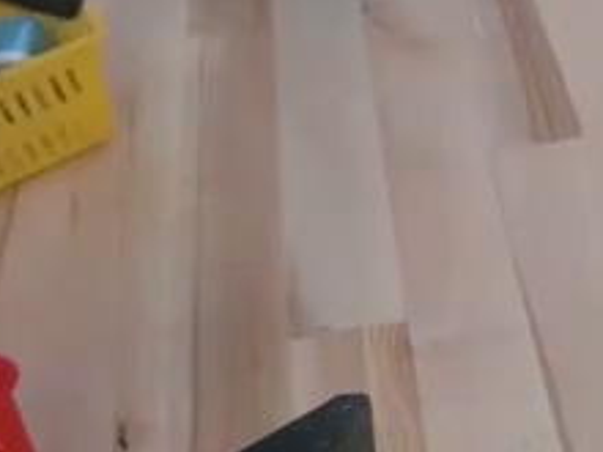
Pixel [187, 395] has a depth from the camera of 33.0 centimetres.
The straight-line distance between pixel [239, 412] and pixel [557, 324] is 11.6 centimetres.
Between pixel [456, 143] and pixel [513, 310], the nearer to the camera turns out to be pixel [513, 310].
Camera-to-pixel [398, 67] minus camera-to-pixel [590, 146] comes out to 5.9 centimetres.
